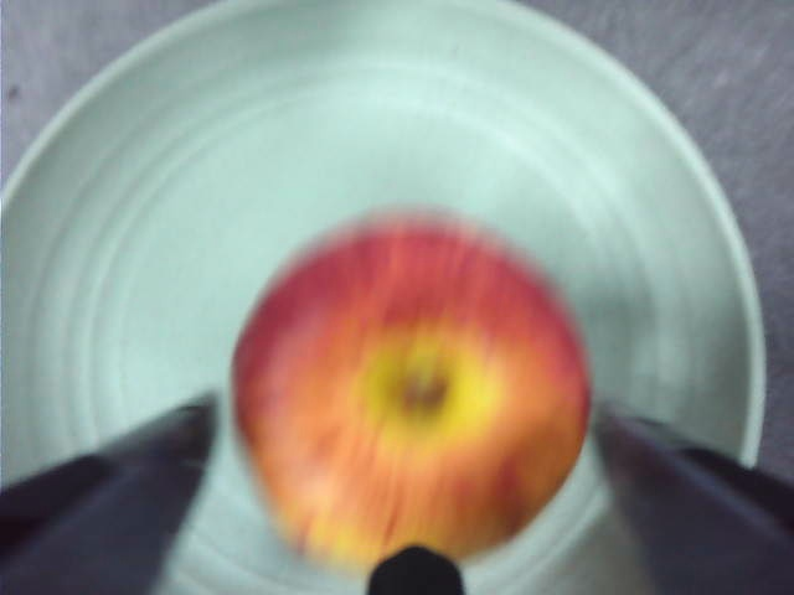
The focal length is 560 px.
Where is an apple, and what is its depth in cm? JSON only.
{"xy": [412, 396], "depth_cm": 9.5}
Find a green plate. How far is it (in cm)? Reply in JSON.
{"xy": [266, 123], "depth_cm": 18.6}
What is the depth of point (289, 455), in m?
0.094
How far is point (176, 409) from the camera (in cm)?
11.6
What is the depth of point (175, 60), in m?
0.194
